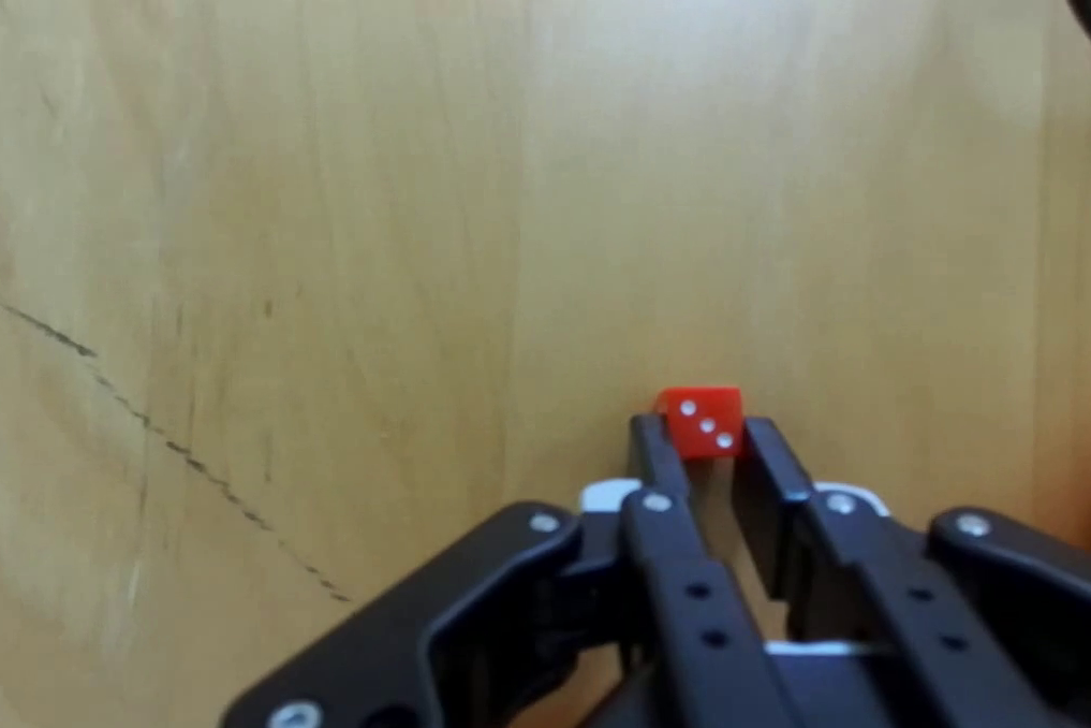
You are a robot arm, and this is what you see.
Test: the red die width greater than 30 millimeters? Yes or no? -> No.
